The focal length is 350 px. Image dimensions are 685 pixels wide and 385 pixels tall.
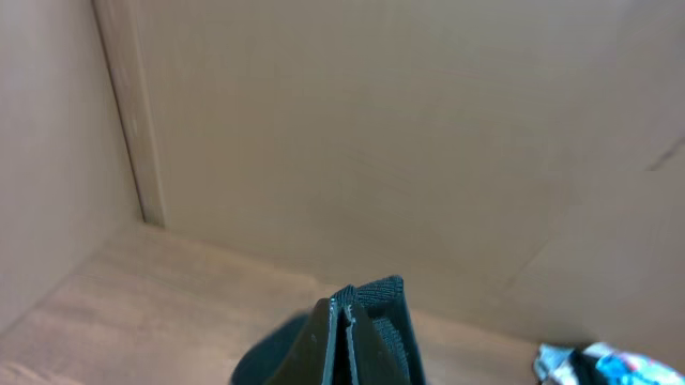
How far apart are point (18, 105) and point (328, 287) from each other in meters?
0.672

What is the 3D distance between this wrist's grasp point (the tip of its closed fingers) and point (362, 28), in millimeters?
493

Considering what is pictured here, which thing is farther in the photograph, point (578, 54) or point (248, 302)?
point (248, 302)

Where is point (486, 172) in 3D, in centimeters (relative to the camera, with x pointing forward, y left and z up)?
(60.9, -25.1, 3.6)

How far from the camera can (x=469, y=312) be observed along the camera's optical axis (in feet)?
2.778

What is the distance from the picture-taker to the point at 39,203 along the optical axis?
0.603 m

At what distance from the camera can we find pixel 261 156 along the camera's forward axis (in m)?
0.681

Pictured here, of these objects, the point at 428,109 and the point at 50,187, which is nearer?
the point at 428,109

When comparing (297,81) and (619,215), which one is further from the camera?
(619,215)

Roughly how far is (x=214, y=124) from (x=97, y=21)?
0.825 feet

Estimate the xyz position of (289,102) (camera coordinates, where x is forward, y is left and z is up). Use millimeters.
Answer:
(598, 93, 157)

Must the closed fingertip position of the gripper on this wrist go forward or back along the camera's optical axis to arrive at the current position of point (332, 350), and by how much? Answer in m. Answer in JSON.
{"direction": "back", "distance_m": 0.026}

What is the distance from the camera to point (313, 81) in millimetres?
567

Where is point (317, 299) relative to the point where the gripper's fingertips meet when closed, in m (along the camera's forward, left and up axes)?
(0.727, 0.061, -0.219)

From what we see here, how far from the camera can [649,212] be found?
600 millimetres

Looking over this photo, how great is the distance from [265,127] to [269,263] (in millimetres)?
382

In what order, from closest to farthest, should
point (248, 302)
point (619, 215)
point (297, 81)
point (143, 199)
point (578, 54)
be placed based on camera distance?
point (578, 54) → point (297, 81) → point (619, 215) → point (248, 302) → point (143, 199)

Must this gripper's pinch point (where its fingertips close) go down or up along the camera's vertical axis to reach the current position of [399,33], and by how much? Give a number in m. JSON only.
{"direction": "up", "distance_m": 0.264}

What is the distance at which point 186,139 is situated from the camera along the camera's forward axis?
693 millimetres

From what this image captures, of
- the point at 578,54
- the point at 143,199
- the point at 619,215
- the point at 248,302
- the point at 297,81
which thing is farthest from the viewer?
the point at 143,199

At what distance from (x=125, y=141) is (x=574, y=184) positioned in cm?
89.3

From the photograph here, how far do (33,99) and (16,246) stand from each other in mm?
253

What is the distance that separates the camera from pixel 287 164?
2.232ft

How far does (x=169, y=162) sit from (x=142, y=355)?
380 millimetres

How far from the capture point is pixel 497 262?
0.732 m

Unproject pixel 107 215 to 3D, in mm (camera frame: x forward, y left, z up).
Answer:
(790, 541, -51)

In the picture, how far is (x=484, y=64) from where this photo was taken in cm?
50.2
